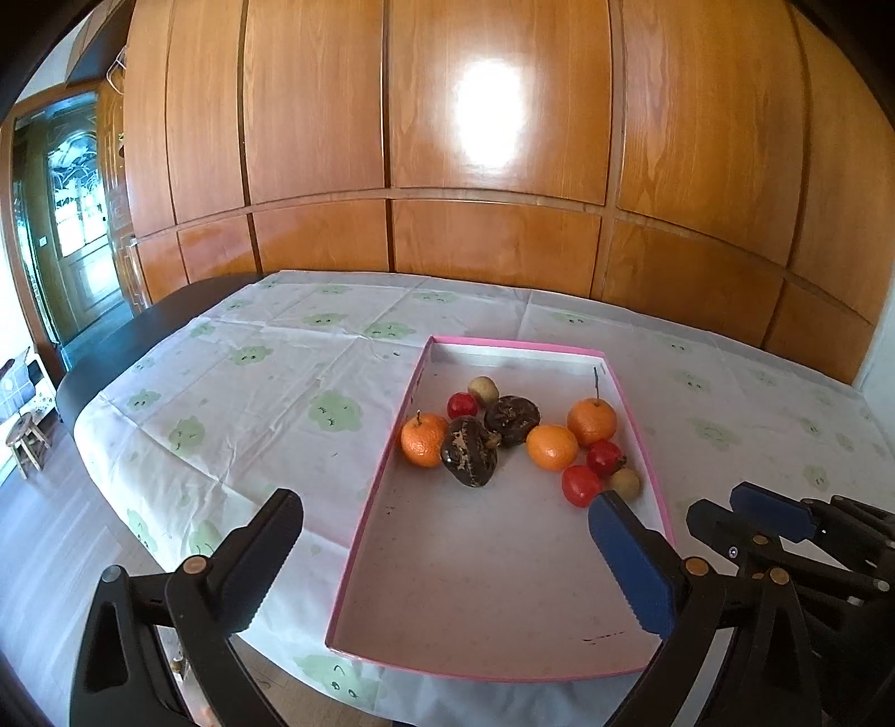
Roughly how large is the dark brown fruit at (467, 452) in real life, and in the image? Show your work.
Real span ≈ 3.7 cm
Opposite edges: (452, 473), (486, 430)
Span in pixels = sqrt((486 - 452)^2 + (473 - 430)^2) = 55 px
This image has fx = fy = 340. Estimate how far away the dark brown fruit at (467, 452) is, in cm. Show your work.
Depth = focal length * real span / span in pixels = 340 * 3.7 / 55 = 22.9 cm
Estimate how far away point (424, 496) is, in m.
0.229
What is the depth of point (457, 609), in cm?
16.5
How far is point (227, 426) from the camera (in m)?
0.286
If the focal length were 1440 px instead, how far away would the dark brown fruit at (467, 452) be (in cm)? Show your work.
Depth = focal length * real span / span in pixels = 1440 * 3.7 / 55 = 96.9 cm
